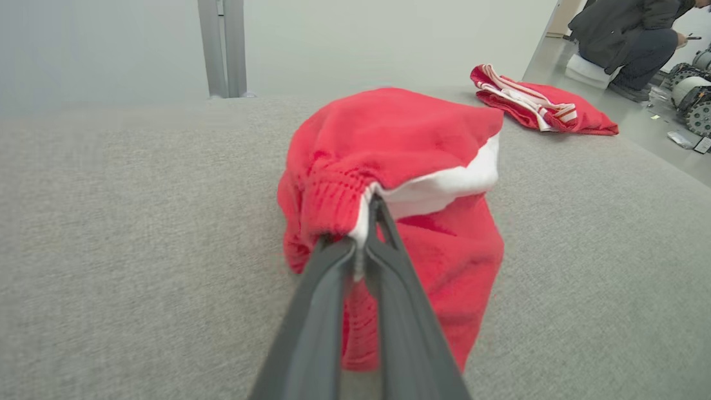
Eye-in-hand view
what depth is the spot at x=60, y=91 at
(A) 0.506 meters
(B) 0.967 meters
A
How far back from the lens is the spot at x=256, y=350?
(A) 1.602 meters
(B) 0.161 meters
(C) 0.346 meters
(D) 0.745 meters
B
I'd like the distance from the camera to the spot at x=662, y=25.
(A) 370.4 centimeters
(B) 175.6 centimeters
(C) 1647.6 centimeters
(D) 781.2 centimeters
B
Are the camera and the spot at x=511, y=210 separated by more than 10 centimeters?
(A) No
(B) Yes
B
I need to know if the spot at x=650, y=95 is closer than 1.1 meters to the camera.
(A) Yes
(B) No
B
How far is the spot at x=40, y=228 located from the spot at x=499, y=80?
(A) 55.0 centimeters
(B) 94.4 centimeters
A
